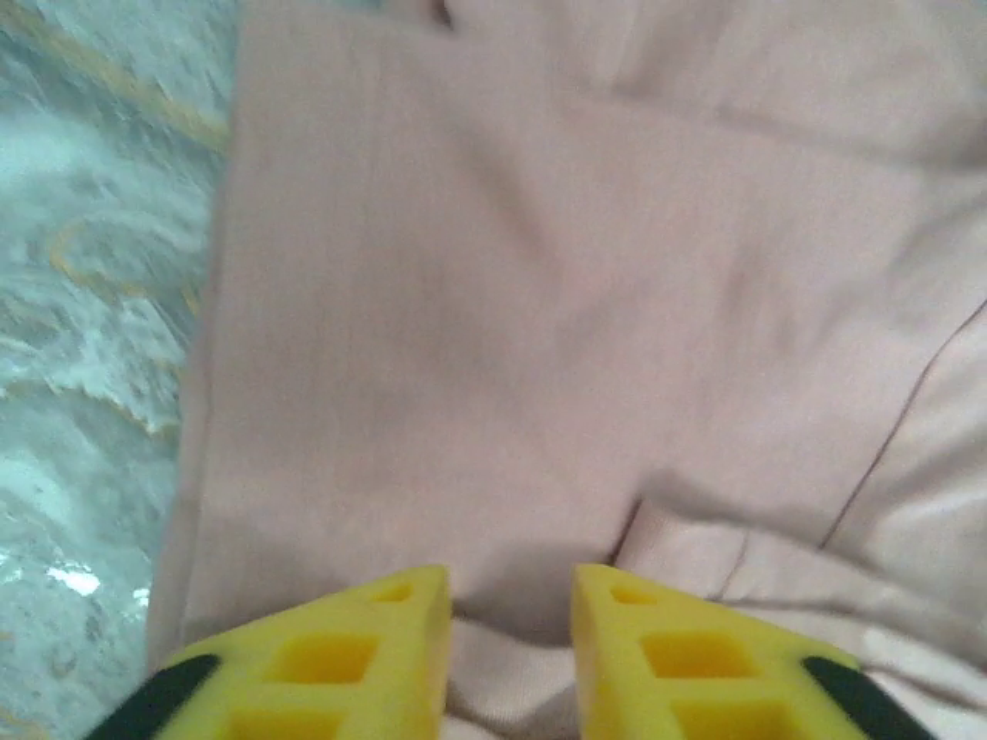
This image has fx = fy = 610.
Is the pale cloth seen at column 611, row 281 right of the gripper or left of it? Tell me briefly.
Answer:
I'm going with right.
Compute the distance along the gripper's forward axis from the finger tips to the pale cloth seen at column 611, row 281. Tell me briefly.
Answer:
Approximately 2.7 in.
In the wrist camera's image, what's the vertical gap between the pale cloth seen at column 611, row 281 and the gripper's pointing direction? Tell me briefly.
Answer:
You need 1.2 in up.
